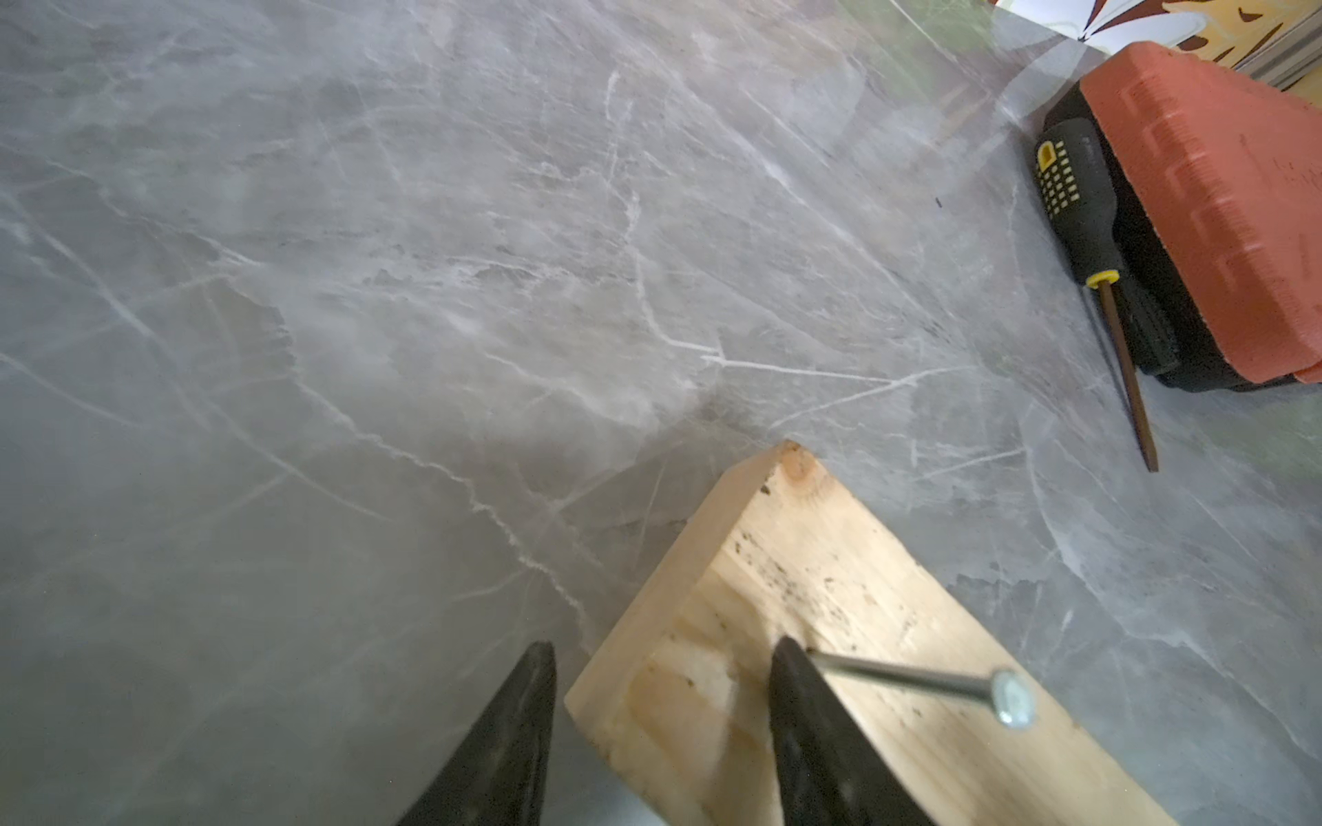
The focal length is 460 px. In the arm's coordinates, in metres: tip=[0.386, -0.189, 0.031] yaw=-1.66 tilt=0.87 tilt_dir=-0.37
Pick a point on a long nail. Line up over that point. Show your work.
Long nail: at (907, 679)
Spot straight below the gripper: (658, 670)
Error right in the image ~ 0.034 m
Error up in the image ~ 0.001 m
Image right, in the arm's axes = (cos(yaw), sin(yaw)) = (cos(-1.66), sin(-1.66)) = (-0.089, -0.996)
Image up, in the arm's axes = (-sin(yaw), cos(yaw)) = (0.996, -0.089)
Move = error right * image right + error up * image up = 0.034 * (-0.089, -0.996) + 0.001 * (0.996, -0.089) = (-0.002, -0.034) m
Target = tip + move = (0.386, -0.189) + (-0.002, -0.034) = (0.384, -0.223) m
Length of the move = sqrt((-0.002)**2 + (-0.034)**2) = 0.034 m
Lined up before moving (within 0.02 m)? 0.034 >= 0.02, so no
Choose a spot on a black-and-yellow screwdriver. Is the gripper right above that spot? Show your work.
Black-and-yellow screwdriver: at (1079, 208)
Spot straight below the gripper: (658, 670)
Error right in the image ~ 0.255 m
Error up in the image ~ 0.202 m
Image right, in the arm's axes = (cos(yaw), sin(yaw)) = (cos(-1.66), sin(-1.66)) = (-0.089, -0.996)
Image up, in the arm's axes = (-sin(yaw), cos(yaw)) = (0.996, -0.089)
Move = error right * image right + error up * image up = 0.255 * (-0.089, -0.996) + 0.202 * (0.996, -0.089) = (0.178, -0.272) m
Target = tip + move = (0.386, -0.189) + (0.178, -0.272) = (0.564, -0.461) m
Length of the move = sqrt(0.178**2 + (-0.272)**2) = 0.325 m
Lined up (within 0.02 m)? 0.325 >= 0.02, so no
